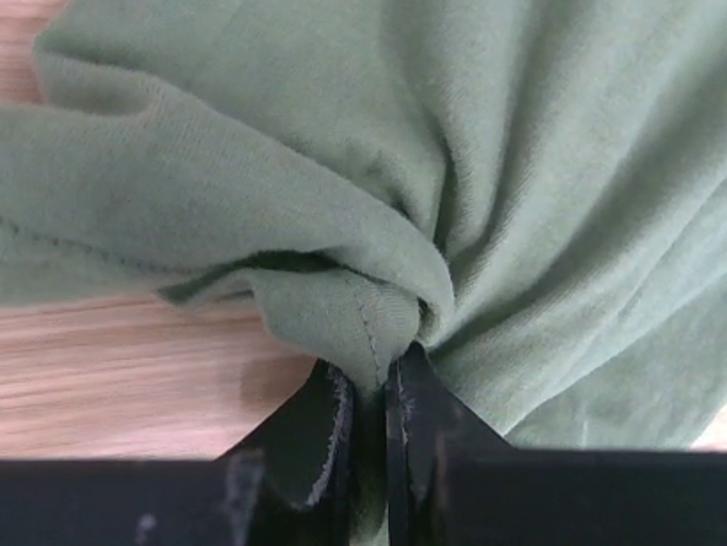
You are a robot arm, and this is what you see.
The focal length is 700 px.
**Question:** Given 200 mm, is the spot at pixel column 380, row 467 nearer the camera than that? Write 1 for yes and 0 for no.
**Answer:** 1

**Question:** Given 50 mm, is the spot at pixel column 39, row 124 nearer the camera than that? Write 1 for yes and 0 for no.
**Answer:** 0

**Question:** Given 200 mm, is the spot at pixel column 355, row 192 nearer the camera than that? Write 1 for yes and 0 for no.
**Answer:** 1

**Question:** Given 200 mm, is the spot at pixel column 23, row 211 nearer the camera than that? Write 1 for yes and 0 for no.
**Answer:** 1

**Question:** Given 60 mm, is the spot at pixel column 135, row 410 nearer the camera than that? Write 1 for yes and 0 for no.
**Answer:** 0

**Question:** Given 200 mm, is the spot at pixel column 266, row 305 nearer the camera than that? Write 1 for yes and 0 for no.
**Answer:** 1

